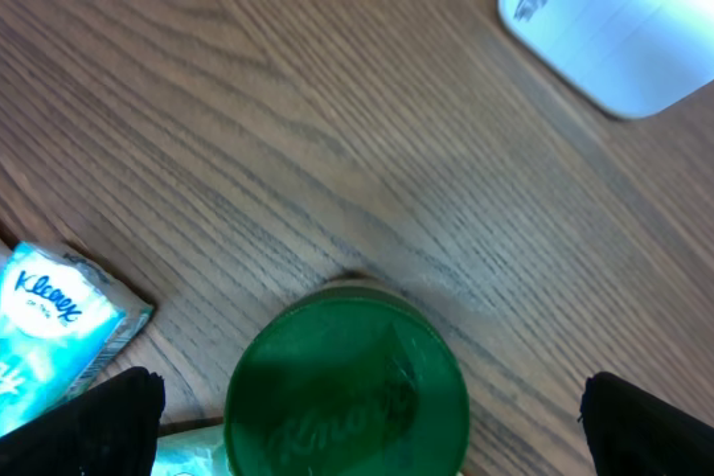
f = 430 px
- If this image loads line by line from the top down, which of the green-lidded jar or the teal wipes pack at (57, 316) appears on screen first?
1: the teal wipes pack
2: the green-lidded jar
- 1: the teal wipes pack
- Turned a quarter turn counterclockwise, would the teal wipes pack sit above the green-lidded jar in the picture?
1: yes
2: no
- 2: no
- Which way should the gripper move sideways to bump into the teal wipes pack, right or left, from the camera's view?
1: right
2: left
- 2: left
